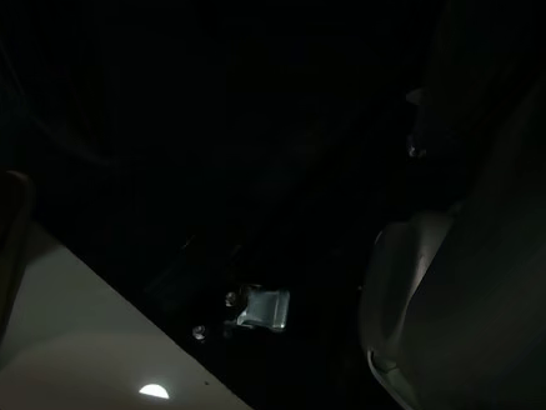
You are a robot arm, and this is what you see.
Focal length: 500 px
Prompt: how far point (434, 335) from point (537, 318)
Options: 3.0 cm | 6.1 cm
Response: 6.1 cm

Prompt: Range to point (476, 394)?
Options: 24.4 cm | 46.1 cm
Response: 24.4 cm

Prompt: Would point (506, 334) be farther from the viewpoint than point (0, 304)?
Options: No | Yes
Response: No

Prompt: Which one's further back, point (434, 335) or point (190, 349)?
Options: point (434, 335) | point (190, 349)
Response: point (190, 349)

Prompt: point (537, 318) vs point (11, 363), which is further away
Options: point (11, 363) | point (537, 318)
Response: point (11, 363)

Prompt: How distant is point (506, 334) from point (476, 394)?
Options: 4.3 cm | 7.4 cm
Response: 4.3 cm

